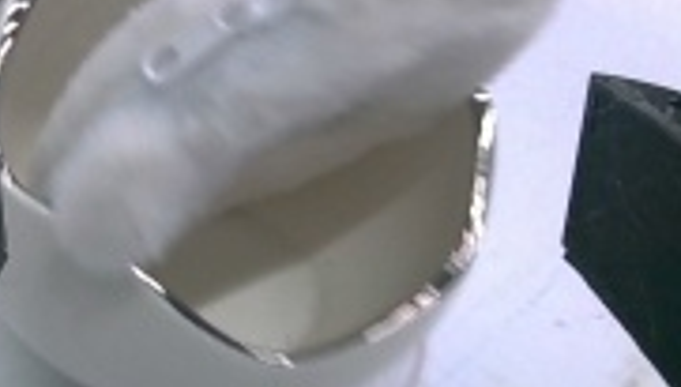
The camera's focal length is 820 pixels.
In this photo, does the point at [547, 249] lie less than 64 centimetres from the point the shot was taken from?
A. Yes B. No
A

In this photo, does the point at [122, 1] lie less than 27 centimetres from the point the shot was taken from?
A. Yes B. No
A

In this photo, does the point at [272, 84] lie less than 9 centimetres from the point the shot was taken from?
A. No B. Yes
A

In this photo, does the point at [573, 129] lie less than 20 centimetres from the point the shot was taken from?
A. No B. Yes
A

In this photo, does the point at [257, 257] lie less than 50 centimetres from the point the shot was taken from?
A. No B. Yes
B

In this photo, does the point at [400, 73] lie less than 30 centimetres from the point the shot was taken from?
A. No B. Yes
B

